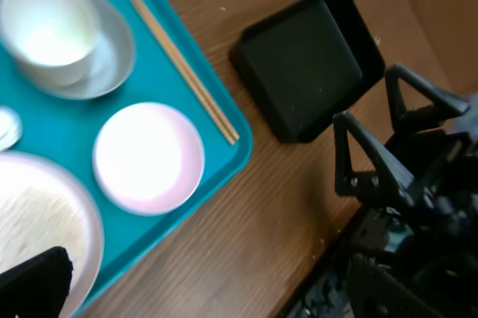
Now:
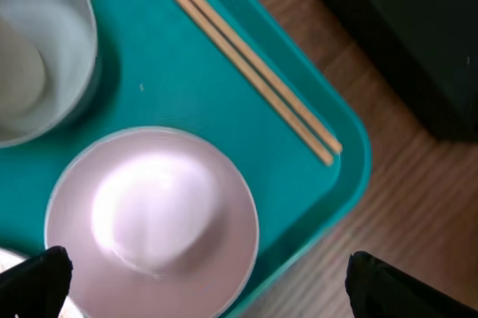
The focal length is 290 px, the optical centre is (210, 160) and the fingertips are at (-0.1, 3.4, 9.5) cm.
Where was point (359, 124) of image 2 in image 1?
[247, 127]
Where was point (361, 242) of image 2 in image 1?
[245, 191]
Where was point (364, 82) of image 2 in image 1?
[250, 108]
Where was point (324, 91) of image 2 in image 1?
[233, 106]
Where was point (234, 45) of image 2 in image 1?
[190, 76]
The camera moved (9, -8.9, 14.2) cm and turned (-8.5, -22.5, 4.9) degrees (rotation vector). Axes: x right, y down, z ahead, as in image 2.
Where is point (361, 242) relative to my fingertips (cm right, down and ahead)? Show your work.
Match in image 1: (245, 191)
Lens distortion: small
Without the rotation = (245, 191) rotated by (8.5, 22.5, -4.9) degrees = (374, 140)
Shift in y = 140 - 242 = -102 px
Pixels from centre = 140 - 160 = -20 px
Depth = (focal length * move down - pixels from centre * move ahead) / shift = (290 * (-8.9) - (-20) * 14.2) / (-102) = (-2581 - (-284)) / (-102) = -2297 / (-102) = 22.5 cm
Right of the camera: about 11.9 cm
Down from the camera: about 6.4 cm
Offset = (right, down, depth) - fingertips = (11.9, 6.4, 22.5) - (-0.1, 3.4, 9.5) = (12.0, 3.0, 13.0) cm
Between the fingers? no
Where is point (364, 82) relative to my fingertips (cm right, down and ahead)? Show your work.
Match in image 1: (250, 108)
Lens distortion: small
Without the rotation = (250, 108) rotated by (8.5, 22.5, -4.9) degrees = (377, 41)
Shift in y = 41 - 82 = -41 px
Pixels from centre = 41 - 160 = -119 px
Depth = (focal length * move down - pixels from centre * move ahead) / shift = (290 * (-8.9) - (-119) * 14.2) / (-41) = (-2581 - (-1689.8)) / (-41) = -891.2 / (-41) = 21.7 cm
Right of the camera: about 11.7 cm
Down from the camera: about -6.0 cm
Offset = (right, down, depth) - fingertips = (11.7, -6.0, 21.7) - (-0.1, 3.4, 9.5) = (11.8, -9.4, 12.2) cm
Between the fingers? no
